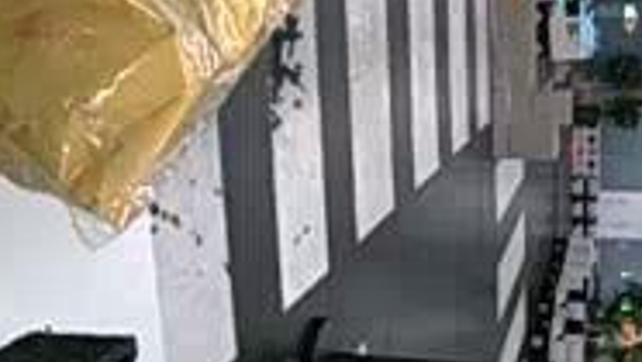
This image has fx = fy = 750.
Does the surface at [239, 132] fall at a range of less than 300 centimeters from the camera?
Yes.
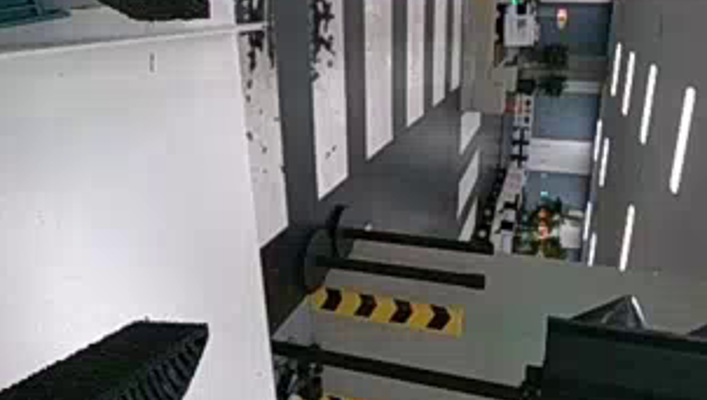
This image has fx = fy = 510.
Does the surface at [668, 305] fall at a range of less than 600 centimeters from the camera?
Yes.
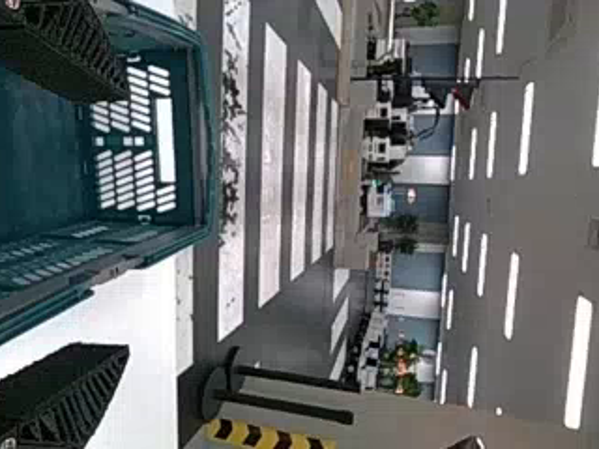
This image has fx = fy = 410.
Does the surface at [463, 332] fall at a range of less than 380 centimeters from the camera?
No.
